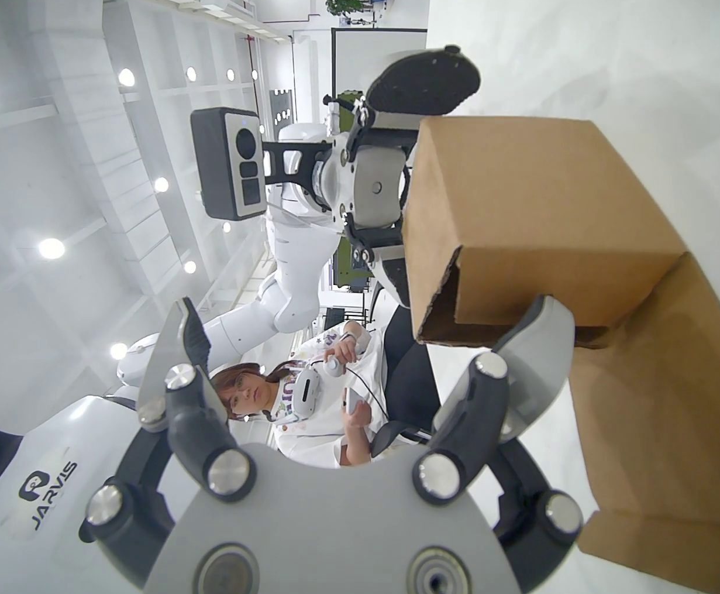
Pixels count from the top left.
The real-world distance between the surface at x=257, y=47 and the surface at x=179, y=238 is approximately 4534 mm.
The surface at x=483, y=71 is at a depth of 217 mm.
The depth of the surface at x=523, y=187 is 99 mm.
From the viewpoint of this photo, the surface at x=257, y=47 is 5340 mm away.
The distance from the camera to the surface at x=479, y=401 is 72 mm.
